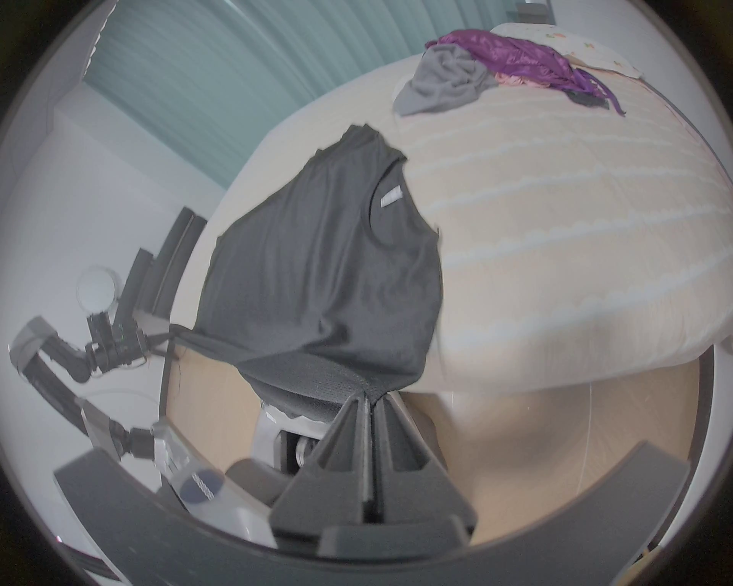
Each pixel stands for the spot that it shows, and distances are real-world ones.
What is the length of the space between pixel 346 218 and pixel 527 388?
11.56 inches

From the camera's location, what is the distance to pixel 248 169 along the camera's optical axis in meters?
0.838

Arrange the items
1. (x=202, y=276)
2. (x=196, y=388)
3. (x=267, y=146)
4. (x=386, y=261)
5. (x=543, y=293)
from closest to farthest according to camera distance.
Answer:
(x=543, y=293) → (x=386, y=261) → (x=202, y=276) → (x=267, y=146) → (x=196, y=388)

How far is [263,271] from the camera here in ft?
1.082

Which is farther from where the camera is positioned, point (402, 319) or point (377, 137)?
point (377, 137)

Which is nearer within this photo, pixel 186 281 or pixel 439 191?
pixel 439 191

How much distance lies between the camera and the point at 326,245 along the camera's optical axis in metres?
0.275

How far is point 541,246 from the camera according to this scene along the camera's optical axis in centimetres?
14.9

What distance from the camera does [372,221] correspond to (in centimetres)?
25.5

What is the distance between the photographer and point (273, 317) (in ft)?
0.856

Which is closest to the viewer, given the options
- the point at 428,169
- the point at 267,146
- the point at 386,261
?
the point at 386,261

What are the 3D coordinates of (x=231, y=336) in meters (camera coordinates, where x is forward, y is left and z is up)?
(0.301, 0.237, -0.076)

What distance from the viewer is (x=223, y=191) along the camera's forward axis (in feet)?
6.606

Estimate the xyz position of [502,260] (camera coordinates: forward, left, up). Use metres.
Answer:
(0.165, -0.130, 0.031)

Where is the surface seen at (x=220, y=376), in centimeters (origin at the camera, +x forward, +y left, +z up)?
(107.6, 97.2, -55.8)

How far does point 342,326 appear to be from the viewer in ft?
0.664

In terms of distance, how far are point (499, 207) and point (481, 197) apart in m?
0.026

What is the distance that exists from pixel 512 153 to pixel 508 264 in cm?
17.8

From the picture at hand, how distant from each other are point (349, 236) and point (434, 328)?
0.160 meters

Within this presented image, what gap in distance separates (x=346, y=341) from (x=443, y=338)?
9.4 cm

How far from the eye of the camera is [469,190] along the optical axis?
0.685 feet

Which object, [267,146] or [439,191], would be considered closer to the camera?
[439,191]

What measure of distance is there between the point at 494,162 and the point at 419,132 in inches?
6.47
